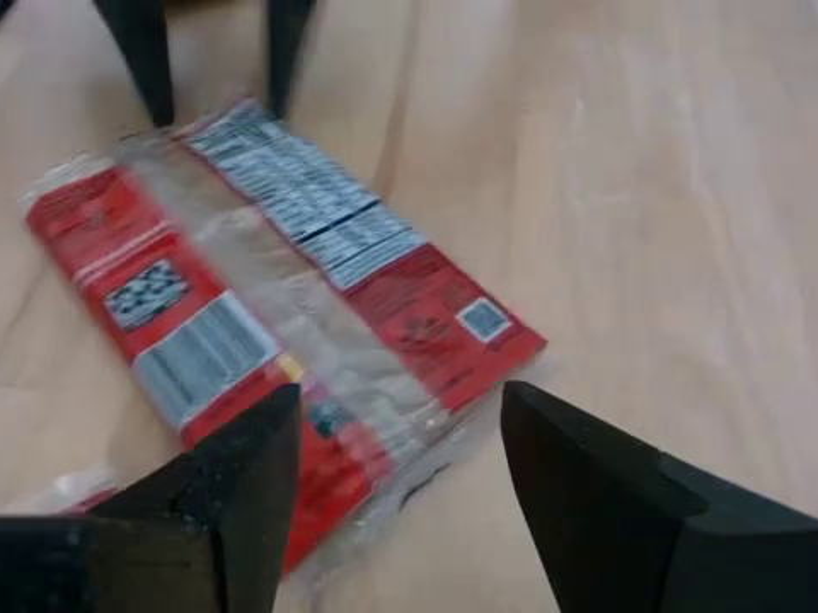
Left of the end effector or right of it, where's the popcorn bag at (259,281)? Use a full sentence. Measured against the claw, the popcorn bag at (259,281) lies left.
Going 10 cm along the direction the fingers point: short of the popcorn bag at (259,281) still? Nope
